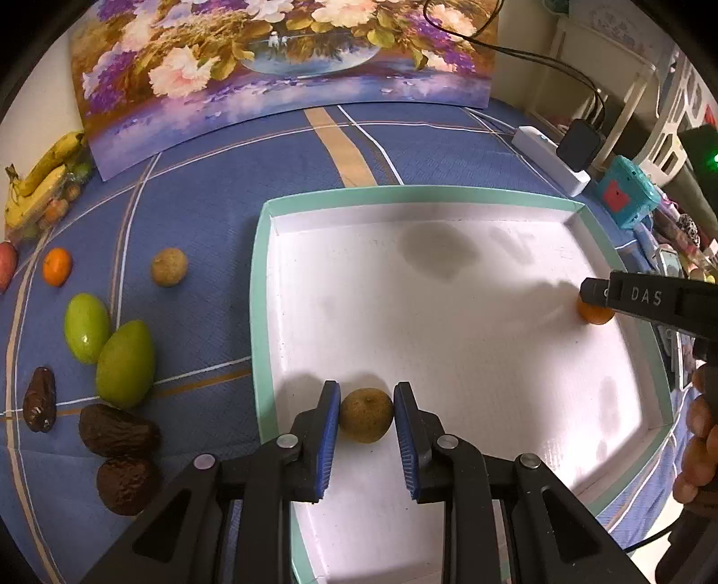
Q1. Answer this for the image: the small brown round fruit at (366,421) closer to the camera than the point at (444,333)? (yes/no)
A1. Yes.

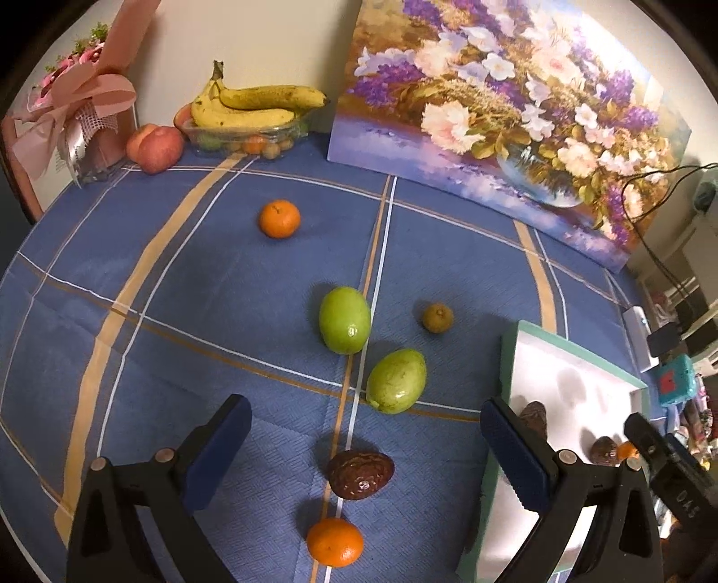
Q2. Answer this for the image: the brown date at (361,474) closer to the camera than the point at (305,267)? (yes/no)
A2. Yes.

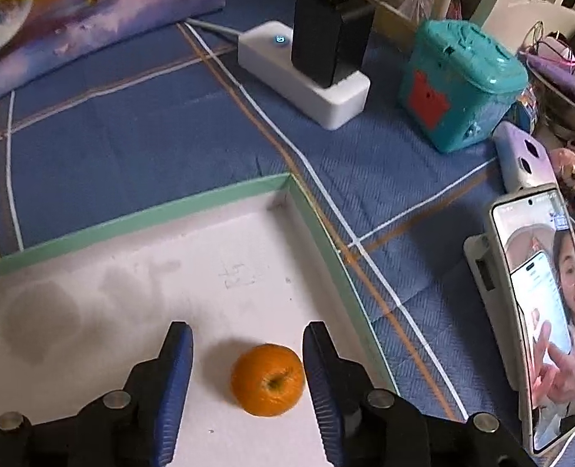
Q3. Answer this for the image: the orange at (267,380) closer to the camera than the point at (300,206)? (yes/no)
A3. Yes.

